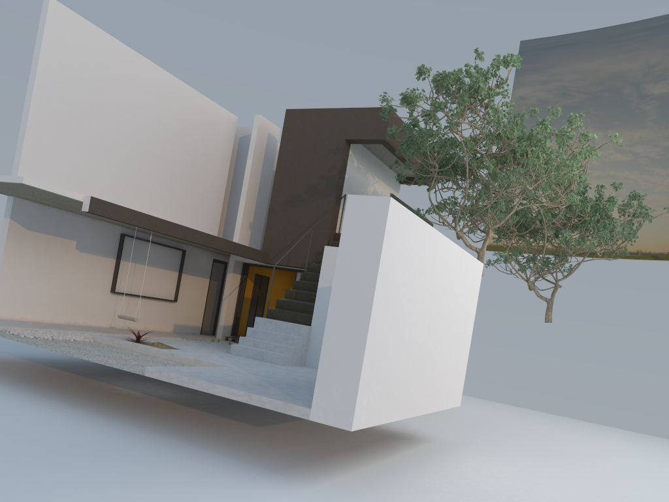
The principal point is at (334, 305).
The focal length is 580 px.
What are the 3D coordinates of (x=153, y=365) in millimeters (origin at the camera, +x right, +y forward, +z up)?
(-2515, 8003, -834)

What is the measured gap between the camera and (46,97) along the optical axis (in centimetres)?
1044

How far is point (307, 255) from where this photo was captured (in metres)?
13.3

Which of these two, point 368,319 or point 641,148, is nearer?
point 368,319

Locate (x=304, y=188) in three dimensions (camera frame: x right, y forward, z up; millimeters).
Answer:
(-711, 13504, 2737)

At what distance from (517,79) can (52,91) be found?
1925 centimetres

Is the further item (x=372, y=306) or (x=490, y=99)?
(x=490, y=99)

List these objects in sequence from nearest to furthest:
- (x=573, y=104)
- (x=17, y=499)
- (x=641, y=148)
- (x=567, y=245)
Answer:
1. (x=17, y=499)
2. (x=567, y=245)
3. (x=641, y=148)
4. (x=573, y=104)

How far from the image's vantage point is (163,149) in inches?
514

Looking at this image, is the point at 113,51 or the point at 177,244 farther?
the point at 177,244

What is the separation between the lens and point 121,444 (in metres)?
6.19

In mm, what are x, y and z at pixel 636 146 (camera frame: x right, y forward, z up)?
(10834, 20726, 5727)

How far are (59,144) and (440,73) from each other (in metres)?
7.07

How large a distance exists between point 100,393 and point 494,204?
321 inches

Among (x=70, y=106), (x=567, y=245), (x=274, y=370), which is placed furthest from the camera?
(x=567, y=245)

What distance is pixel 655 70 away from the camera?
2060cm

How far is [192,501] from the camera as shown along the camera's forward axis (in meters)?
4.85

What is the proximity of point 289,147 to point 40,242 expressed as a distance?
596 cm

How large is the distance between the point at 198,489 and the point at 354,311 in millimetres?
2225

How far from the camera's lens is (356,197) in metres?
5.92

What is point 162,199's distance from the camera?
13.3m

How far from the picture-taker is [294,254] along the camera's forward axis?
1345cm

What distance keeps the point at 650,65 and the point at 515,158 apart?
1380 centimetres
